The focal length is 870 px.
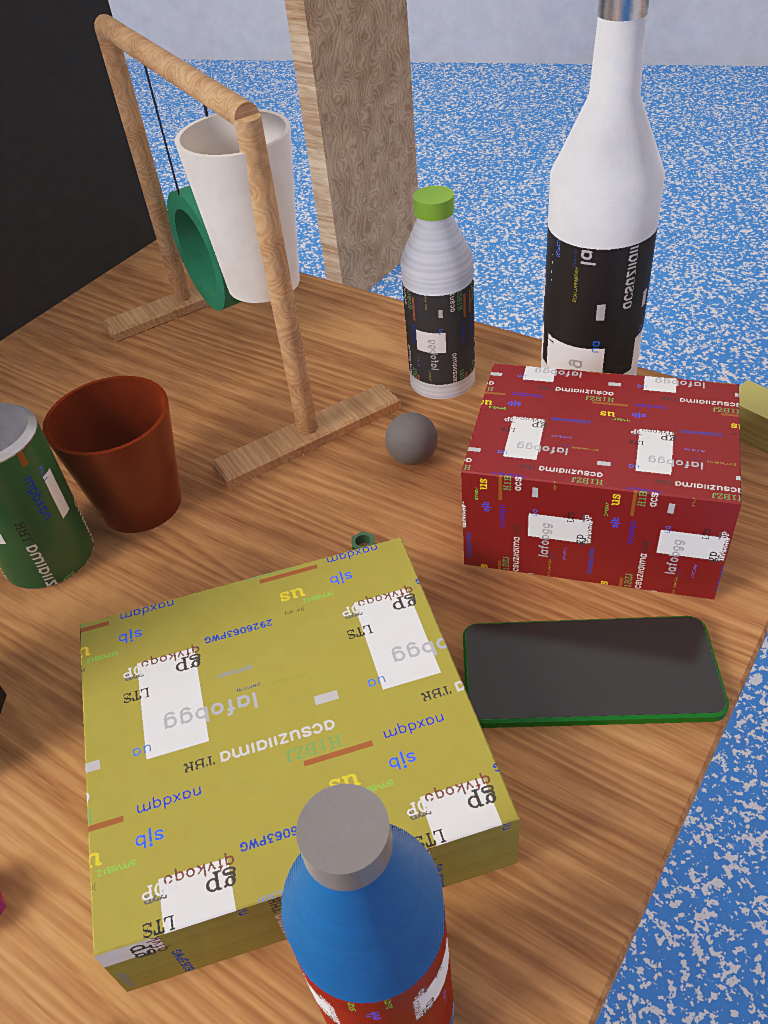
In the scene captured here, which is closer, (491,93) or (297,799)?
(297,799)

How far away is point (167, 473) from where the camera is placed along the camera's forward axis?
0.631 metres

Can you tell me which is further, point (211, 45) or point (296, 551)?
point (211, 45)

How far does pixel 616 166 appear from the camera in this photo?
21.96 inches

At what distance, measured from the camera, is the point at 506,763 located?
0.494 m

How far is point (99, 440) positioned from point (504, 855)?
42.0cm

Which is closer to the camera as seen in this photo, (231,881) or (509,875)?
(231,881)

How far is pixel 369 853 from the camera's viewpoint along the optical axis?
0.888 ft

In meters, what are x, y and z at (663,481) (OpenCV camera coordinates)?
(0.166, -0.018, 0.517)

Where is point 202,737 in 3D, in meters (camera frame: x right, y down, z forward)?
(-0.097, 0.120, 0.463)

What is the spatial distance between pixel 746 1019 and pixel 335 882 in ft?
3.605

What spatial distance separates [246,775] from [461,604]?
7.64 inches

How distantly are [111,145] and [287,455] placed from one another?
43.6 centimetres

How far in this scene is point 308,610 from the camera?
0.518 metres

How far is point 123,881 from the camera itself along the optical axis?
41.2 cm

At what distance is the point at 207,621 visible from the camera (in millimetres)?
519

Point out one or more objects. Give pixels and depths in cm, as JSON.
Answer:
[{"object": "bottle", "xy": [604, 210], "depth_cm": 57.2}, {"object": "phone", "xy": [593, 672], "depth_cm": 52.2}]

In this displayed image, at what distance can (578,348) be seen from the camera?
652mm
